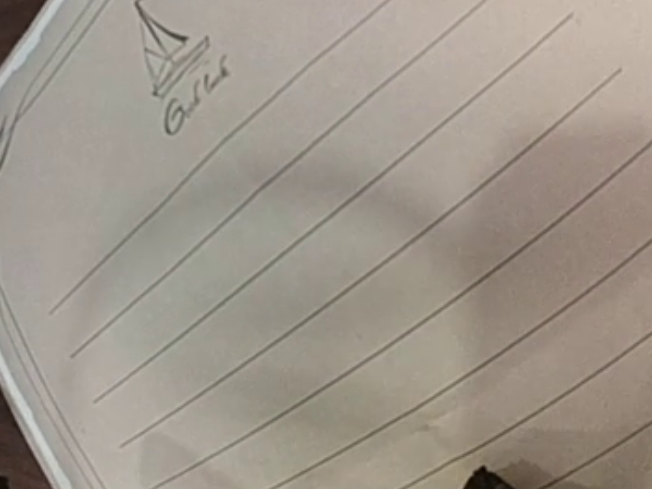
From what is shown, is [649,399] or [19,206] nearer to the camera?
[649,399]

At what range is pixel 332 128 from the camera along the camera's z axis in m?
0.112

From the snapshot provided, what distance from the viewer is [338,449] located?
0.113 m

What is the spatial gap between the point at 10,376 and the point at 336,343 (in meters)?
0.094

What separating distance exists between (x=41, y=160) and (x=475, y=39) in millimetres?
105

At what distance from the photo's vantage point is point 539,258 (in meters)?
0.098

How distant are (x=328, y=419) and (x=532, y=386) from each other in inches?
1.47

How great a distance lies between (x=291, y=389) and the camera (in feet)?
0.382

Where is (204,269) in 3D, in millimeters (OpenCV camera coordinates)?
(-24, 5, 124)

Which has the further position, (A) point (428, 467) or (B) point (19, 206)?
(B) point (19, 206)

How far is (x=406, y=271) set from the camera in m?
0.107

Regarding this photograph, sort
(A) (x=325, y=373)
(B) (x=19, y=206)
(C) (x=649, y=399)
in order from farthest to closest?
1. (B) (x=19, y=206)
2. (A) (x=325, y=373)
3. (C) (x=649, y=399)

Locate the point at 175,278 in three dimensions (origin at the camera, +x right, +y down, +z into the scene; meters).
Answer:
(-0.031, 0.007, 0.127)

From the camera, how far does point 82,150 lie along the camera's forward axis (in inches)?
5.38

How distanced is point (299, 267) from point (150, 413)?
0.048 meters

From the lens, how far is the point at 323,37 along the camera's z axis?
0.112 m

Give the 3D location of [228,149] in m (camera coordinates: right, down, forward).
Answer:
(-0.019, -0.019, 0.121)

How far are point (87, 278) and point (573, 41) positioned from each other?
11.2 centimetres

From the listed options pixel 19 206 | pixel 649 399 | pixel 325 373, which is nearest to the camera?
pixel 649 399

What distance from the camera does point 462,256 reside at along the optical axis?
0.103 m

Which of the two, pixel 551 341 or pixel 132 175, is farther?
pixel 132 175

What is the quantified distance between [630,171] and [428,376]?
4.7 centimetres

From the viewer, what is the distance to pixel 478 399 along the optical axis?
103 mm
